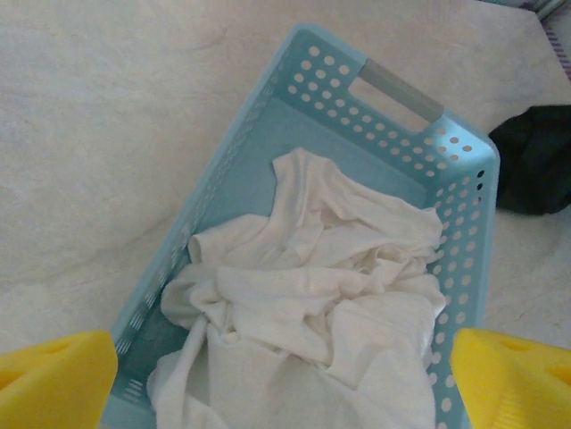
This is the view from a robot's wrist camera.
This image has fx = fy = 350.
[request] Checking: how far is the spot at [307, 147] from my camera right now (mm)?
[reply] roughly 340 mm
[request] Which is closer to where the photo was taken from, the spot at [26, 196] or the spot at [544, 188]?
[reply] the spot at [26, 196]
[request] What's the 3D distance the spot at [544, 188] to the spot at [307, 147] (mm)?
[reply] roughly 285 mm
